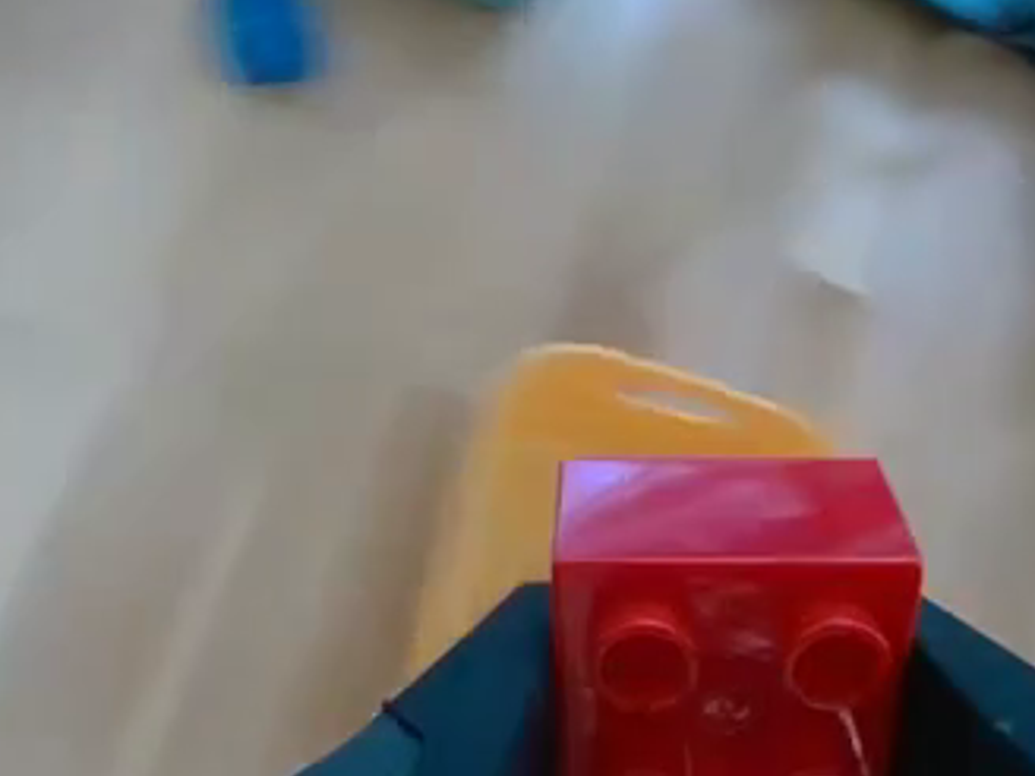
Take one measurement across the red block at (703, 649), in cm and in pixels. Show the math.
Physical size ≈ 3.0 cm
Edges: (556, 649), (907, 649)
Size in pixels = 907 − 556 = 351 px
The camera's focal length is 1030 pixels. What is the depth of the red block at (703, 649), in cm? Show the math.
Depth = focal length × physical size ÷ size in pixels = 1030 × 3.0 ÷ 351 = 8.8 cm
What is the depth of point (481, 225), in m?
0.43
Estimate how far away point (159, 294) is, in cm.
36.6
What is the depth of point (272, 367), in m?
0.38
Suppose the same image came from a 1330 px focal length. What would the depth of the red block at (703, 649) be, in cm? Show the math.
Depth = focal length × physical size ÷ size in pixels = 1330 × 3.0 ÷ 351 = 11.4 cm
